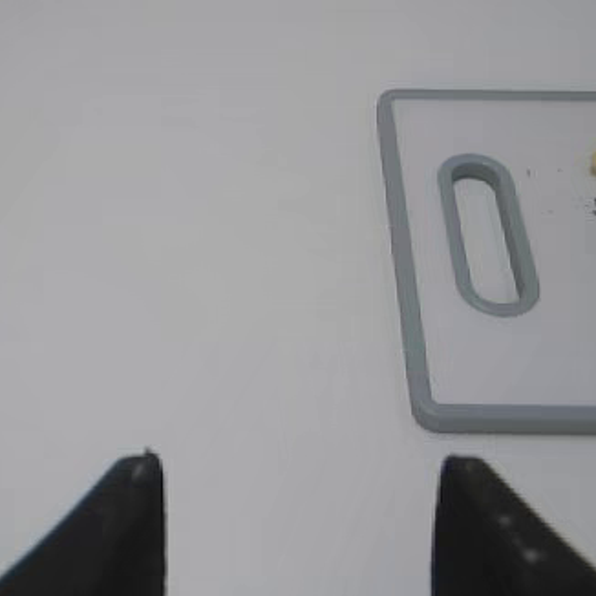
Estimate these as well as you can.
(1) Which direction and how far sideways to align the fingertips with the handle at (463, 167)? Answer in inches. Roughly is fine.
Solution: right by 4 inches
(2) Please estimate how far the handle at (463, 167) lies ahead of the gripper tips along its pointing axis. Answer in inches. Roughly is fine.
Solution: approx. 15 inches
